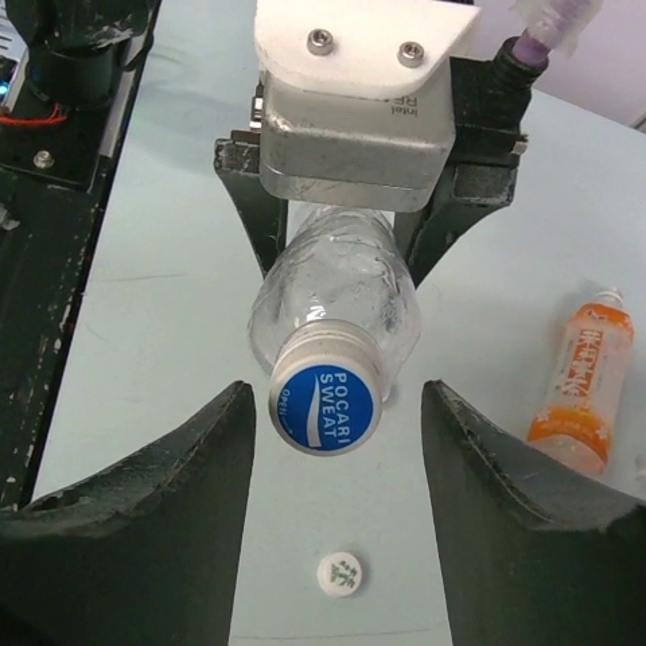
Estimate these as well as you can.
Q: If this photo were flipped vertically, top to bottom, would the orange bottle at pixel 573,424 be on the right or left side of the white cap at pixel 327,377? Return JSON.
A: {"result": "right"}
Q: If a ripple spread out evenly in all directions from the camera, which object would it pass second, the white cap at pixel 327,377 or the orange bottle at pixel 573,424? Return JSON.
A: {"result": "the orange bottle"}
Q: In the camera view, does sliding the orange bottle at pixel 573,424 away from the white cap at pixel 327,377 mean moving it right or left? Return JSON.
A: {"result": "right"}
